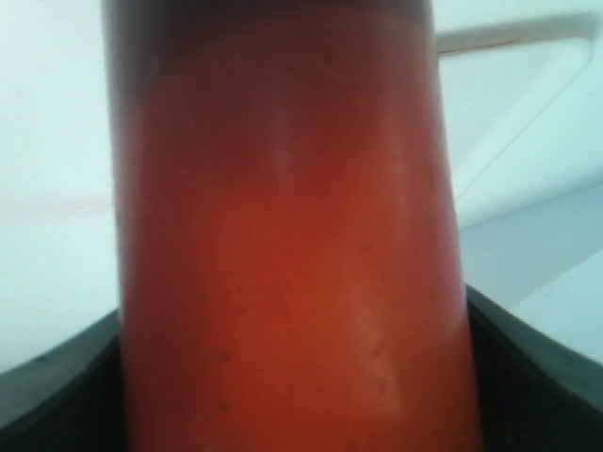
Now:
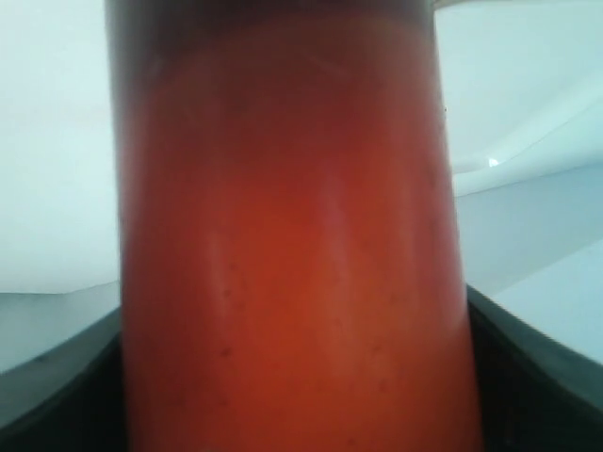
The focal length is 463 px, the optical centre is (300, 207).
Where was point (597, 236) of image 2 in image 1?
[565, 268]
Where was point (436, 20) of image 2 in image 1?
hidden
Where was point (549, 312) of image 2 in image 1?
hidden
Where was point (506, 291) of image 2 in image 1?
hidden
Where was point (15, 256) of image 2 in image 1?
out of view
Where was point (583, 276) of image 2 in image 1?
[554, 310]
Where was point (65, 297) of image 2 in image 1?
hidden
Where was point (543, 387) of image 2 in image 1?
on the gripper
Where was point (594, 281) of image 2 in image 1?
[567, 314]
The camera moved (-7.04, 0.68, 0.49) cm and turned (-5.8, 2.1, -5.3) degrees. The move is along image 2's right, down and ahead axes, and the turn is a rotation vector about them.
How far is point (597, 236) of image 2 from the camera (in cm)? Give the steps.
In image 1: (565, 268)
Lens distortion: small
Without the rotation = (565, 268) rotated by (5.8, -2.1, 5.3) degrees = (536, 243)
Parallax in x = 536 - 597 = -61 px
Pixels from centre = 536 - 300 = 236 px
Depth = (focal length * move right - pixels from centre * move ahead) / parallax = (463 * (-7.04) - 236 * 0.49) / (-61) = (-3259.52 - 115.64) / (-61) = -3375.16 / (-61) = 55.3 cm
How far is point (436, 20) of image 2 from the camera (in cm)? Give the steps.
In image 1: hidden, so can't triangulate
Depth ≈ 22.6 cm
